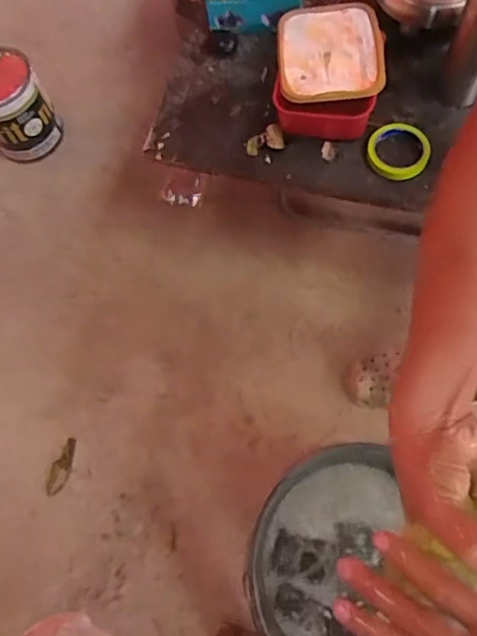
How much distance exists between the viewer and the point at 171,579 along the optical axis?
1018 millimetres

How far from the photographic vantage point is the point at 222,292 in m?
1.190

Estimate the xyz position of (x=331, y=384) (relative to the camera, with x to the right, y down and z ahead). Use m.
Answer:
(0.177, 0.127, 1.097)

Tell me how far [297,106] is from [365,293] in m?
0.424

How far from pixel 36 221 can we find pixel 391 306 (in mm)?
783

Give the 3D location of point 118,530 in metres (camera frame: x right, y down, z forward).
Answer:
(-0.218, 0.384, 1.040)

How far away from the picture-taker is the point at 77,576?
1.017 m

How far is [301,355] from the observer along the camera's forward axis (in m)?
1.120

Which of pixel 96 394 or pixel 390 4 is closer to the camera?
pixel 390 4

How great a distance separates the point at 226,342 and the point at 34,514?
18.93 inches

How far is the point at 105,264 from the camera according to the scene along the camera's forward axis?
3.962 feet

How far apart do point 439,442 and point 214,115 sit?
2.382 feet

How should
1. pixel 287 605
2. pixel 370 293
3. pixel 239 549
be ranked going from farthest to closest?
pixel 370 293 > pixel 239 549 > pixel 287 605

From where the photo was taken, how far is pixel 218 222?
1.208 meters

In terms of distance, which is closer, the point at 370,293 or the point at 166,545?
the point at 166,545

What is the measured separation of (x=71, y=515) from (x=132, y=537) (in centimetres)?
12.1

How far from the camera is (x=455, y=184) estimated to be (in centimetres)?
32.6

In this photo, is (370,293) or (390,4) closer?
(390,4)

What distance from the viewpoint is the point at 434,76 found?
0.924 metres

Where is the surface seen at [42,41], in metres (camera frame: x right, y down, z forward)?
(-0.494, -0.696, 1.352)

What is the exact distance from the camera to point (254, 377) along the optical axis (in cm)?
111.8

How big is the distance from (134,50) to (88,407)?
912 millimetres

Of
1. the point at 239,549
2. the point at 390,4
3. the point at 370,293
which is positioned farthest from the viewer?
the point at 370,293
